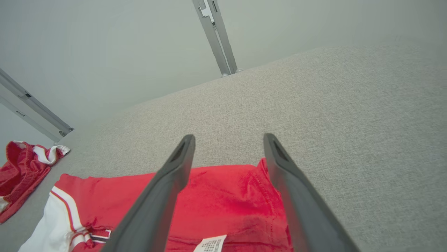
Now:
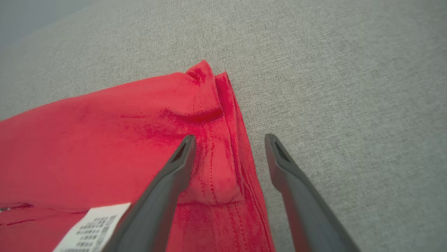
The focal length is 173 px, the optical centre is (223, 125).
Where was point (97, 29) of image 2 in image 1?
[195, 118]
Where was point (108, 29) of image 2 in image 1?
[202, 120]
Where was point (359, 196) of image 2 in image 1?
out of view
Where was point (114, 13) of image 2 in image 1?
[205, 107]
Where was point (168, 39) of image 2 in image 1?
[244, 135]
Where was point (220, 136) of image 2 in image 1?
[282, 216]
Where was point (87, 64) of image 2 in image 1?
hidden
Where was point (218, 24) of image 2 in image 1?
[278, 129]
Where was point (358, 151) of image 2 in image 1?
[377, 240]
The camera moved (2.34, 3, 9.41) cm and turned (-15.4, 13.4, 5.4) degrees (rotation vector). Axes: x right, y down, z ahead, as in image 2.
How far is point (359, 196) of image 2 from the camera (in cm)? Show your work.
Match in image 1: out of view, so can't triangulate
Depth: about 9.5 cm
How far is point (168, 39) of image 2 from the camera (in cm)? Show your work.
Match in image 1: (244, 135)
Lens distortion: small
Corrected for the turn = (244, 135) rotated by (15.4, -13.4, -5.4) degrees = (202, 88)
Shift in y = 88 - 39 = 49 px
Pixels from centre = 88 - 125 = -37 px
Depth = (focal length * move down - pixels from centre * move ahead) / shift = (173 * 3 - (-37) * 9.41) / 49 = (519 - (-348.17)) / 49 = 867.17 / 49 = 17.7 cm
